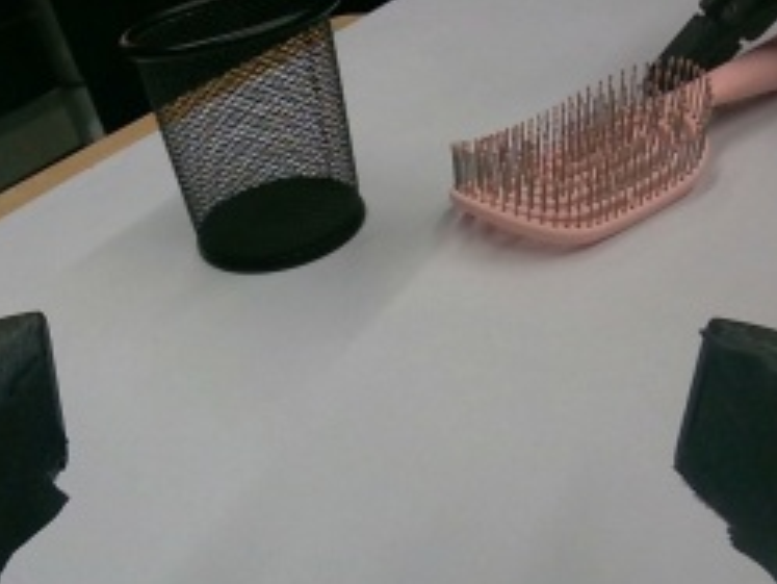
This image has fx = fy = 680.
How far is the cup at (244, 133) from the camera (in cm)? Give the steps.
Physical size ≈ 7.7 cm
Endpoints: (168, 144), (347, 119)
Apparent size = sqrt((347 - 168)^2 + (144 - 119)^2) = 181 px
Distance = focal length * physical size / apparent size = 680 * 7.7 / 181 = 28.9 cm
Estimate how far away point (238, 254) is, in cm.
30.3
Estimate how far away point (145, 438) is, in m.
0.234
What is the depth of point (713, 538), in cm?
16.5
